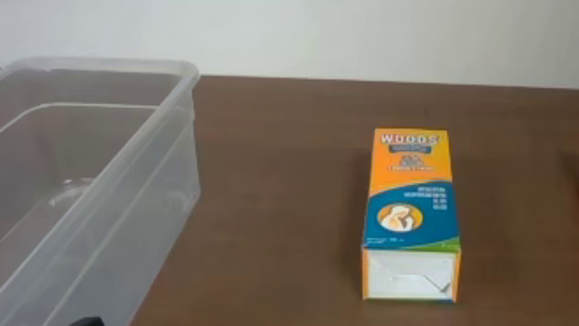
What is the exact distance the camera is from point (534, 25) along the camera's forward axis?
55.5cm

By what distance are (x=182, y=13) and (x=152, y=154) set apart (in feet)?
1.080

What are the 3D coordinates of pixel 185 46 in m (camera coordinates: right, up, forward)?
(-0.111, 0.129, 0.655)

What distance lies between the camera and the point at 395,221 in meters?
0.336

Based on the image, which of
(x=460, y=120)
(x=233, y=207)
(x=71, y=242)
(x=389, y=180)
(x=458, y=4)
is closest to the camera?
(x=71, y=242)

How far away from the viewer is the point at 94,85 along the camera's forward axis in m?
0.424

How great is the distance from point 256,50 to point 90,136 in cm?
24.4

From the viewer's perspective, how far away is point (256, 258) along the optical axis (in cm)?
38.0

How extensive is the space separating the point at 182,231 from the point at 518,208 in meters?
0.239

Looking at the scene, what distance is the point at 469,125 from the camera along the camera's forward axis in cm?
51.6

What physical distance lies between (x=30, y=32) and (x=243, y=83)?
0.248m

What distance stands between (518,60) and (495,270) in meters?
0.312

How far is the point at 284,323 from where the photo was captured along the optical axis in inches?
12.99

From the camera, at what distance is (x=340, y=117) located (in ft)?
1.796

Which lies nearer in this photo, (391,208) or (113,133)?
(391,208)

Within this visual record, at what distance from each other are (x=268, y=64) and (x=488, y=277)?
1.251ft

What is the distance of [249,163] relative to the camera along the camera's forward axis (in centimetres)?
48.6

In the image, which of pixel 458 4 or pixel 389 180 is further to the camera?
pixel 458 4

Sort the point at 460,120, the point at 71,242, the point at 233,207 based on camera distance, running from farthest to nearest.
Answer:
1. the point at 460,120
2. the point at 233,207
3. the point at 71,242

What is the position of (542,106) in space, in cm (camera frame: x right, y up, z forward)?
(25.4, 5.6, 54.0)

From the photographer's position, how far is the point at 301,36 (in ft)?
2.032

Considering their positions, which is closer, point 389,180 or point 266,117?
point 389,180

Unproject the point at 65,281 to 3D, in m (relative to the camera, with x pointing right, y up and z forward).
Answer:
(-0.095, -0.051, 0.271)
